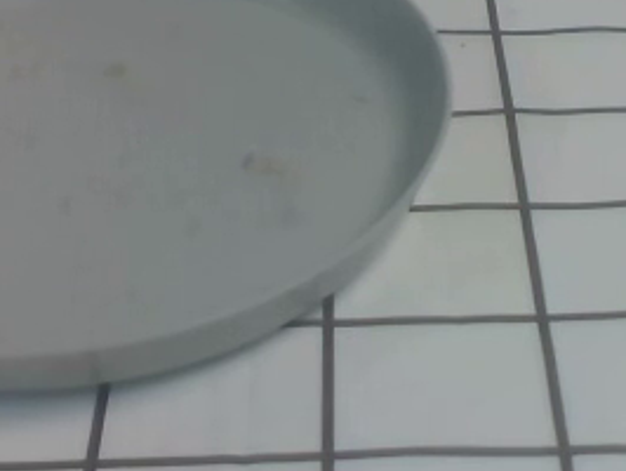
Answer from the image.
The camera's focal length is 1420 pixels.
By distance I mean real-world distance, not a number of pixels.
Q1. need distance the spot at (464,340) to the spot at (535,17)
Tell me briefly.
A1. approx 14.3 cm

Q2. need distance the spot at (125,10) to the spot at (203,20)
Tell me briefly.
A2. approx 2.4 cm

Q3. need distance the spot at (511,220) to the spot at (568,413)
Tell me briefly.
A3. approx 6.7 cm

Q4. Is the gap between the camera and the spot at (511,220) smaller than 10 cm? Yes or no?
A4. No.

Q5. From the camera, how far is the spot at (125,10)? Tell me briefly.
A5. Approximately 43.3 cm.

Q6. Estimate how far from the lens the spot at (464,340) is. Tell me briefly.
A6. About 32.5 cm.

